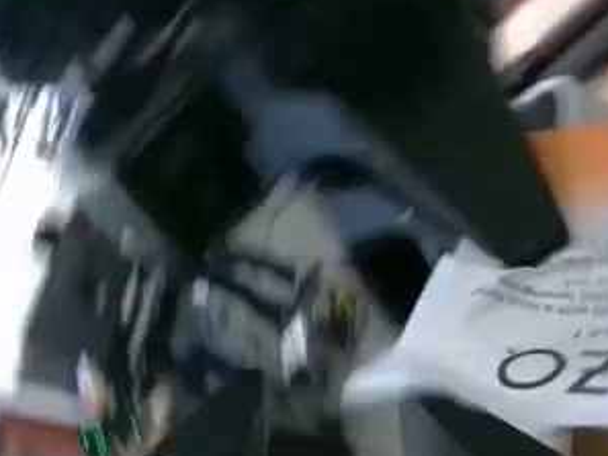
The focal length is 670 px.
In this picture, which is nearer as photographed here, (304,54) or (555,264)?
(555,264)

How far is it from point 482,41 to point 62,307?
140.60 inches

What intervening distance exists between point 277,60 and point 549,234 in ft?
0.233

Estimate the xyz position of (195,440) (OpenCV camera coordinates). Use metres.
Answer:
(-0.013, 0.025, 0.077)

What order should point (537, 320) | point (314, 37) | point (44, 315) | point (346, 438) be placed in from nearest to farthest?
point (537, 320) < point (314, 37) < point (346, 438) < point (44, 315)

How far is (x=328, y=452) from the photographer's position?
9.185 feet

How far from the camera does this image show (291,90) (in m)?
0.157

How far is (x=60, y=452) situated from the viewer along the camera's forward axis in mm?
3225

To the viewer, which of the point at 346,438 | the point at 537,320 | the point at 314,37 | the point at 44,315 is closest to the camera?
the point at 537,320

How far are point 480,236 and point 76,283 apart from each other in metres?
3.615

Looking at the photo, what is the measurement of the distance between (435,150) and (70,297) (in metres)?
3.585

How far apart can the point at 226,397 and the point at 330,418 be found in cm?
323.9

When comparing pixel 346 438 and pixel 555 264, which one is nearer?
pixel 555 264

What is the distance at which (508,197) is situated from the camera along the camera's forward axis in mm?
136

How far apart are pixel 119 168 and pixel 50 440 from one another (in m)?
3.557

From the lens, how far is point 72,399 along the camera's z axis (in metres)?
3.482

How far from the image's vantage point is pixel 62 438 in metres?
3.331

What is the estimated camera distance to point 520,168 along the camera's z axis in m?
0.139

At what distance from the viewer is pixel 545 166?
14.0 centimetres

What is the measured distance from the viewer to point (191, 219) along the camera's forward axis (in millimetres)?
196

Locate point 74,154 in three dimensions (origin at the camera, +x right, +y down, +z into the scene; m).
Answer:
(-0.064, -0.020, 0.186)

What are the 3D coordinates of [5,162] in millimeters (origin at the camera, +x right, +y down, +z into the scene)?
(-1802, -391, 3966)

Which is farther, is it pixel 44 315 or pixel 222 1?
pixel 44 315
